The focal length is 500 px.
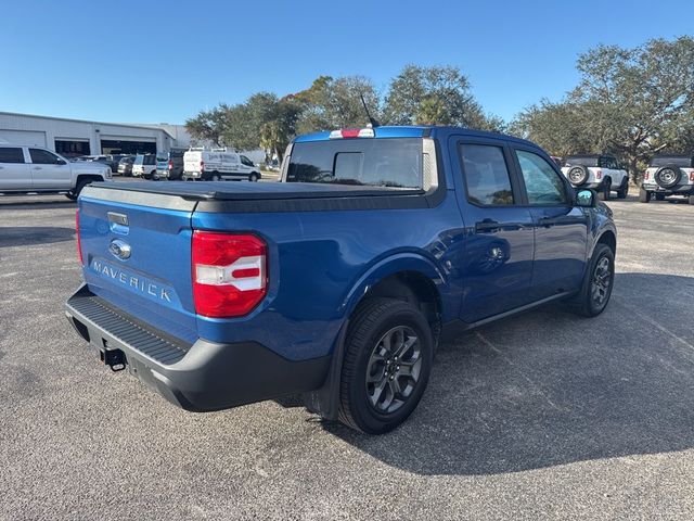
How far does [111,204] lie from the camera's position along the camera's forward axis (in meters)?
2.80

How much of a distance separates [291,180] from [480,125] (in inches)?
1486

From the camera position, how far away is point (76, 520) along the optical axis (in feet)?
7.20

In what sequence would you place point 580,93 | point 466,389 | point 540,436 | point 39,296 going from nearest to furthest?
point 540,436 < point 466,389 < point 39,296 < point 580,93

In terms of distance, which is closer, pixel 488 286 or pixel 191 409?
pixel 191 409

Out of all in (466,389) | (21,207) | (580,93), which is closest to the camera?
(466,389)

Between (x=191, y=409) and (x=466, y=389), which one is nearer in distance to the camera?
(x=191, y=409)

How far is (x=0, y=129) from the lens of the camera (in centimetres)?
4156

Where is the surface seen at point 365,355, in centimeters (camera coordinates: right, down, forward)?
(10, 52, 271)

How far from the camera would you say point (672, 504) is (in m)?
2.38

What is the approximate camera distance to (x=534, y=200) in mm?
4129

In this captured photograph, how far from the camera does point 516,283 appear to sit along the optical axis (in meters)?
3.87

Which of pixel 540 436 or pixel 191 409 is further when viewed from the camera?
pixel 540 436

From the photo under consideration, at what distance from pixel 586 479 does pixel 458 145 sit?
2.17 meters

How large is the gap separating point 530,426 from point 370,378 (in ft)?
3.51

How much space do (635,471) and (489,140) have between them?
2374mm

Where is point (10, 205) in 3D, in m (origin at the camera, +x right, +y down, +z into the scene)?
(-10.83, -1.76, 15.95)

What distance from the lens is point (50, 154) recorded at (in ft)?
52.4

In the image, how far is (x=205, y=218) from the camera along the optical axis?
2.14m

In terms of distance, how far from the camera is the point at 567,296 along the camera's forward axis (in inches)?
189

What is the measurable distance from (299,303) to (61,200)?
1918 centimetres

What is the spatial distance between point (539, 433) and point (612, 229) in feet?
10.6

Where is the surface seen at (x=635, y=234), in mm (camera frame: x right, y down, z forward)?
(6770, -597, 11617)
